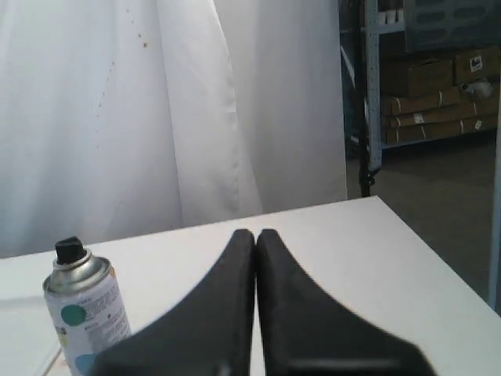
Input: How far do I shift left or right to line up with the spray can at (82, 315)? (Unit: centimeters) Roughly is fine. Don't use digits.
Output: Left: fourteen centimetres.
Input: Moving forward 7.4 centimetres along where it's aimed, does the hand stay short of the spray can at (82, 315)? (yes/no)
Output: Yes.
Input: Up or down in my own frame, to aim at the spray can at (82, 315)?
Output: Down.
